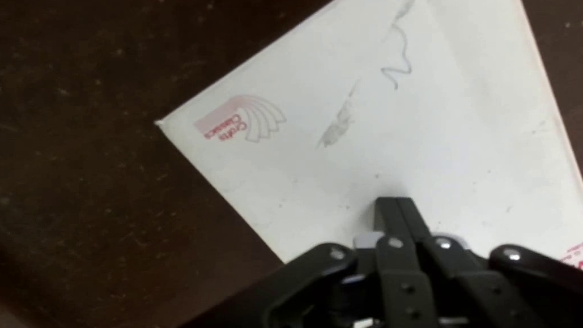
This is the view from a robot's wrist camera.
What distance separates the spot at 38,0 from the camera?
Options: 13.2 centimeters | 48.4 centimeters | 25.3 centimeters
13.2 centimeters
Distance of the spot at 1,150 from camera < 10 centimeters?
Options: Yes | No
No
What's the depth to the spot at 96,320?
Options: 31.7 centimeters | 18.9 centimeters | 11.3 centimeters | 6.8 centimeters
18.9 centimeters
